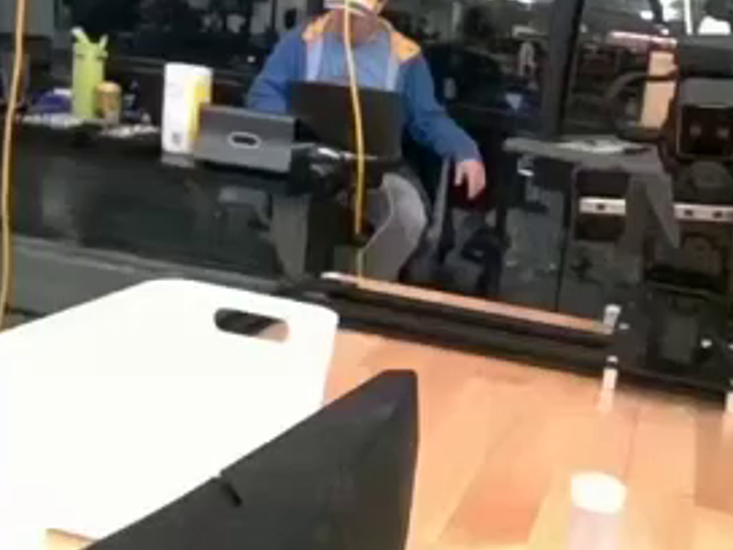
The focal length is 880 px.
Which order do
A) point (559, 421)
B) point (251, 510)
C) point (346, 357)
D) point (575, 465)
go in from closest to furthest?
point (251, 510)
point (575, 465)
point (559, 421)
point (346, 357)

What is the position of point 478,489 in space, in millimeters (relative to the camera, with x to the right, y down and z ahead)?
(71, 133, 540)

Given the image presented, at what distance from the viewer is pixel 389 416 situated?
0.301ft

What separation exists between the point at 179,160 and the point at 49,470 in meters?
1.647

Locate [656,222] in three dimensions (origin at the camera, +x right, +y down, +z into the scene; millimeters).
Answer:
(193, -35, 557)

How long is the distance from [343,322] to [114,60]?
1.904m

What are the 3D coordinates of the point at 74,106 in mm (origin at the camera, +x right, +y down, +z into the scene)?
(-710, -421, 2344)

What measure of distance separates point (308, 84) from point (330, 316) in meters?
1.721

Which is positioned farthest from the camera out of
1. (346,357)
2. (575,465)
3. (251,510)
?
(346,357)

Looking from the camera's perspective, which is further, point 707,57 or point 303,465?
point 707,57

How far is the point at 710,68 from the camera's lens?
58.2cm

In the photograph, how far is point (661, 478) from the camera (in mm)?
564

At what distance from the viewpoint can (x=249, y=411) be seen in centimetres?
56.0

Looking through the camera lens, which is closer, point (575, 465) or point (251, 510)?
point (251, 510)

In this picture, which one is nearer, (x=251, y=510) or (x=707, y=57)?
(x=251, y=510)

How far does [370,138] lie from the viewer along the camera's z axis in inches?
87.35

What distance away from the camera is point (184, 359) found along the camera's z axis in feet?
1.903

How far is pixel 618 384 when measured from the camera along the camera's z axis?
0.727m

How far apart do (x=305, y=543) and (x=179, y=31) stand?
352.3 centimetres

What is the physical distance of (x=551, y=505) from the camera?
52.5 cm

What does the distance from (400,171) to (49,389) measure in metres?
1.867

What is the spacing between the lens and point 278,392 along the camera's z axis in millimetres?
570

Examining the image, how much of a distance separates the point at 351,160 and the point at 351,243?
0.716 ft
